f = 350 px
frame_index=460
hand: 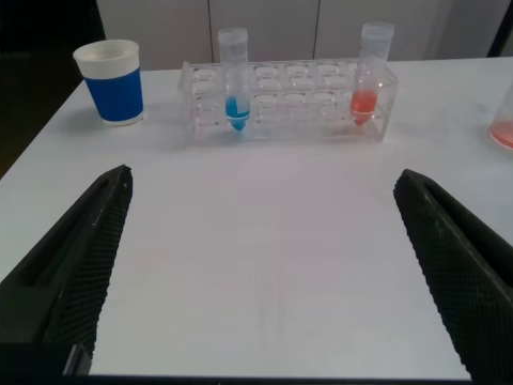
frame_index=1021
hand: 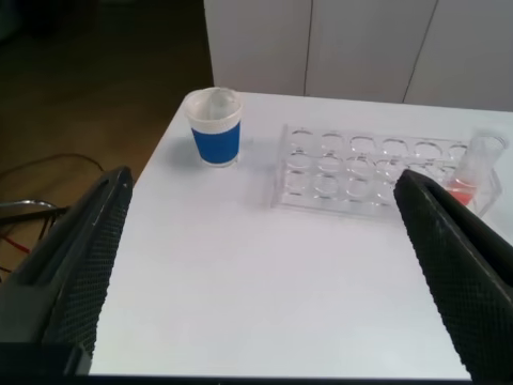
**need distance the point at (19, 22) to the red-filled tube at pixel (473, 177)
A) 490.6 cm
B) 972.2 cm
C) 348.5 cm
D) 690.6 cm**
C)

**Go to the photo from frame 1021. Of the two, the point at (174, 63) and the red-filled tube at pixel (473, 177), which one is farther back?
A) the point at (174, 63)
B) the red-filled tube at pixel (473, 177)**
A)

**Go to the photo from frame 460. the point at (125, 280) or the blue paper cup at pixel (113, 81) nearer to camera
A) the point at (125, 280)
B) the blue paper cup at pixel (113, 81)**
A)

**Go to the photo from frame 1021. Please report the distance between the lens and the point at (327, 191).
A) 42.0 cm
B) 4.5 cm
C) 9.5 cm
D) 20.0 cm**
A)

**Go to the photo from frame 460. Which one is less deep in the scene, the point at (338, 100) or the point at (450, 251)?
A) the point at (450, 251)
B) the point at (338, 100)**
A)

